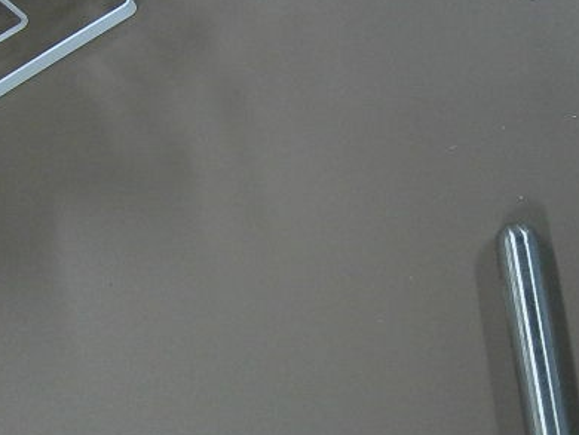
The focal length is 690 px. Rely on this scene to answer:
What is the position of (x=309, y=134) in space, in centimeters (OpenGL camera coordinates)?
(1.2, 4.9, -40.7)

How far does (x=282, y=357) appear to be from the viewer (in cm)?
39.6

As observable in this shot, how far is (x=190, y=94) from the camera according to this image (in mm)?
414

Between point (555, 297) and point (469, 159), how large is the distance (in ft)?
0.307

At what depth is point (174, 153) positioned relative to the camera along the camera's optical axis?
0.411 meters

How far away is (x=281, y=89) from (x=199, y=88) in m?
0.049

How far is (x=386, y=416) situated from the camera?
389 mm

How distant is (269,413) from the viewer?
393mm

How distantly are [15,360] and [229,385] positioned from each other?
0.122m

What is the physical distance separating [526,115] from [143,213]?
0.233m

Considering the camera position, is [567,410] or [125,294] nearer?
[567,410]

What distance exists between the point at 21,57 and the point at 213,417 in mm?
240

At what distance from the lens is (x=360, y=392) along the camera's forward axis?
1.283ft

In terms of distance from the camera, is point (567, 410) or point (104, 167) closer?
point (567, 410)

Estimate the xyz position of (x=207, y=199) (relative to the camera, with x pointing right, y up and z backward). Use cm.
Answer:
(-4.8, 1.1, -40.7)

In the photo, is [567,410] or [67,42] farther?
[67,42]

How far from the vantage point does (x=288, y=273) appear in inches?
15.74

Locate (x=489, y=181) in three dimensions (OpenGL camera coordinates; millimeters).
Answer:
(117, 21, -397)

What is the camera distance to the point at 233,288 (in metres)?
0.401

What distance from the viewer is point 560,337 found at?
0.387m

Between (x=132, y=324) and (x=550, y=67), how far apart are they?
287 millimetres
